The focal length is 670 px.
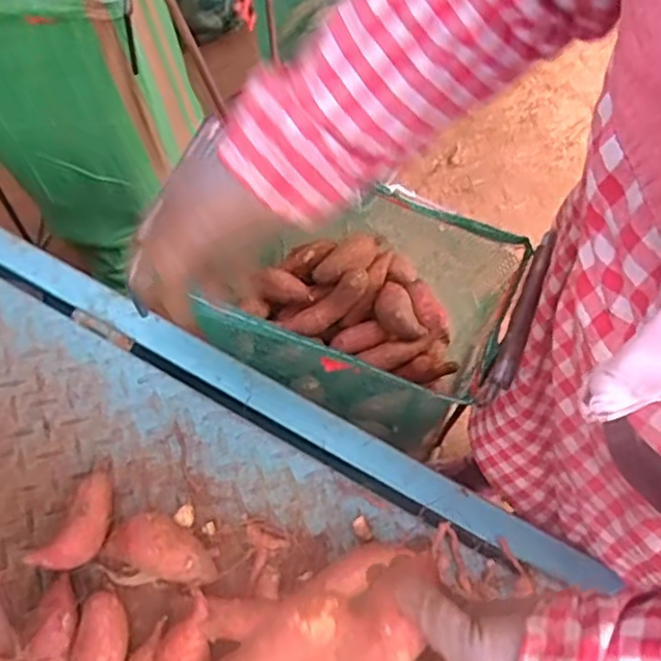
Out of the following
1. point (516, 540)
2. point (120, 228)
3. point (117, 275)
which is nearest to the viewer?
point (516, 540)

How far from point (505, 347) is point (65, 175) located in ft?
2.48

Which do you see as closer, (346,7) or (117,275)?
(346,7)

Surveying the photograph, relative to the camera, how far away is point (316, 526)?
25.57 inches

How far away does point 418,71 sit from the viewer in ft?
1.33

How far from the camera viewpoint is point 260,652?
38.7cm

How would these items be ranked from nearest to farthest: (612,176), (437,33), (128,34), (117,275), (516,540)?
(612,176), (437,33), (516,540), (128,34), (117,275)

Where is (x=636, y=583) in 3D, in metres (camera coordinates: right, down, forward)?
(0.253, 0.209, 0.558)

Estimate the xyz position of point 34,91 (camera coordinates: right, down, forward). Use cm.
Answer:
(-38.9, -31.4, 88.7)

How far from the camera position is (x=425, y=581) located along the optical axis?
1.321 feet

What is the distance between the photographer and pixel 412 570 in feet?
1.35

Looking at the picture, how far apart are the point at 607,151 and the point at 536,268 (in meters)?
0.35

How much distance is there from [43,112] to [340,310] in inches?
19.32

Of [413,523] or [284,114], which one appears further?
[413,523]

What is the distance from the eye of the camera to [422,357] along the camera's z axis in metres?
0.96

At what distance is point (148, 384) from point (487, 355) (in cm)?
34.6

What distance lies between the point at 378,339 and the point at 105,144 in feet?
1.60

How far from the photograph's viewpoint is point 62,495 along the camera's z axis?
65.6 centimetres

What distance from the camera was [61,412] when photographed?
2.255 feet

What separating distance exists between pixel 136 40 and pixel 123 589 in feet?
1.92

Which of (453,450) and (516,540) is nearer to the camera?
(516,540)

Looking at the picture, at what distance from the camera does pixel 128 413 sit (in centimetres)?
69.1

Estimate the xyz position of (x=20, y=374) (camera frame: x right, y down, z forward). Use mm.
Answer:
(-324, 46, 704)
